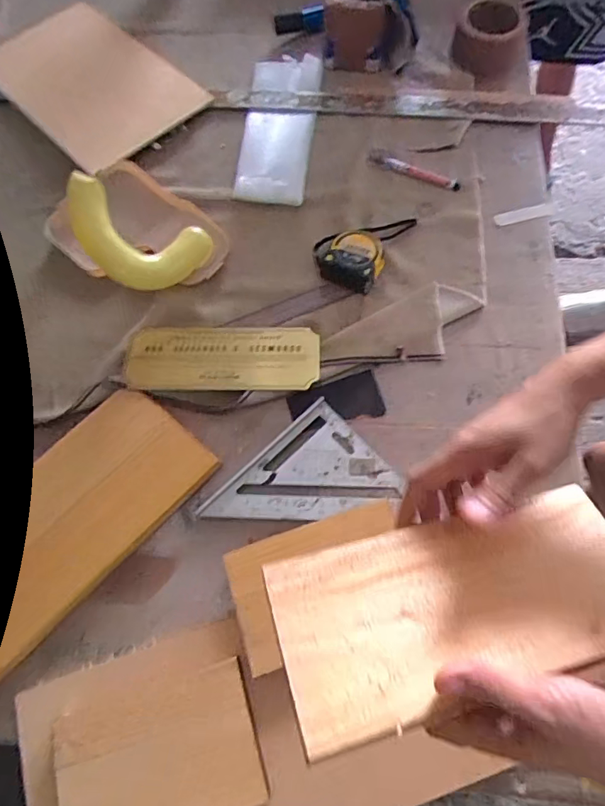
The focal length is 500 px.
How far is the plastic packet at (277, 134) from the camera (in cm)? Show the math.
Endpoints: (289, 60), (266, 203)
Physical size ≈ 20.6 cm
Apparent size = √((289 - 266)² + (203 - 60)²) = 145 px
Depth = focal length · physical size / apparent size = 500 · 20.6 / 145 = 71.0 cm
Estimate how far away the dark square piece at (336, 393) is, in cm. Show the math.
Endpoints: (291, 418), (380, 391)
Physical size ≈ 10.5 cm
Apparent size = √((380 - 291)² + (418 - 391)²) = 93 px
Depth = focal length · physical size / apparent size = 500 · 10.5 / 93 = 56.5 cm
